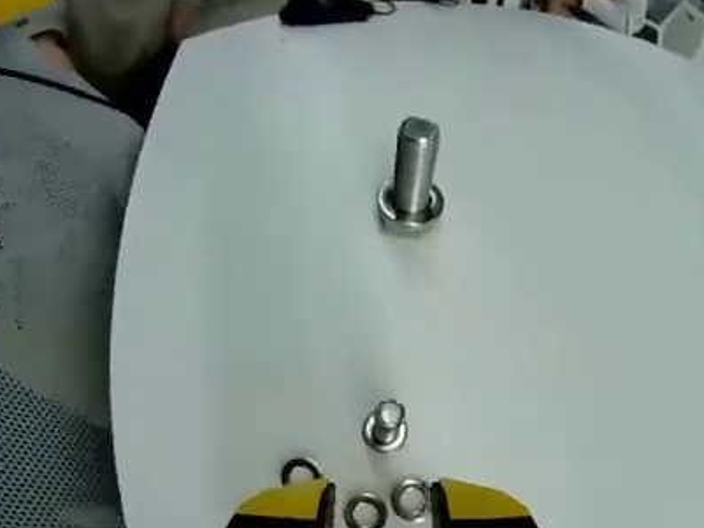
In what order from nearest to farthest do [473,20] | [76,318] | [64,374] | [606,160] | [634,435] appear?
1. [634,435]
2. [64,374]
3. [76,318]
4. [606,160]
5. [473,20]

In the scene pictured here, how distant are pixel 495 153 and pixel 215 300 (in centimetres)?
21.1

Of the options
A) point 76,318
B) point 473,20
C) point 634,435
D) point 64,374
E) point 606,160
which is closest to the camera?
point 634,435

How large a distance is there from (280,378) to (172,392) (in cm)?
5.9

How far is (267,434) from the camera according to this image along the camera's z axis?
15.5cm

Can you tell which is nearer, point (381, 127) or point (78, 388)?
point (78, 388)

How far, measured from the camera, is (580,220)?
21.4cm

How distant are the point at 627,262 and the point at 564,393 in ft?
0.36

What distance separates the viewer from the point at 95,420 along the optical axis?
0.17 meters

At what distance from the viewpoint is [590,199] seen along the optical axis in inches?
8.85

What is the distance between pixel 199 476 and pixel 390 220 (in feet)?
0.54

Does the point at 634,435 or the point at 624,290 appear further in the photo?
the point at 624,290

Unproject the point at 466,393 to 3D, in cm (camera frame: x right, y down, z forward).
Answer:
(5.4, 6.0, 16.1)

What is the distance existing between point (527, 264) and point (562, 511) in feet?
0.45

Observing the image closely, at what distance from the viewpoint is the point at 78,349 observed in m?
0.19

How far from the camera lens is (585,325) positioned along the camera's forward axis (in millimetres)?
176

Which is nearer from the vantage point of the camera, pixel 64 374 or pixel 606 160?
pixel 64 374

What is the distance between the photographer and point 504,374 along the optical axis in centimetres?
16.5

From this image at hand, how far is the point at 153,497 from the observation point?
0.454ft

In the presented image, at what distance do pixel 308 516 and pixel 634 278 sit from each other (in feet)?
0.77

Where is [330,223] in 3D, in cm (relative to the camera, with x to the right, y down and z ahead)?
(-1.2, -2.4, 21.7)

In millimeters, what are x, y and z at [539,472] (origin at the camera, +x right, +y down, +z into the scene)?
(89, 95, 138)

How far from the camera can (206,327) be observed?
186 millimetres
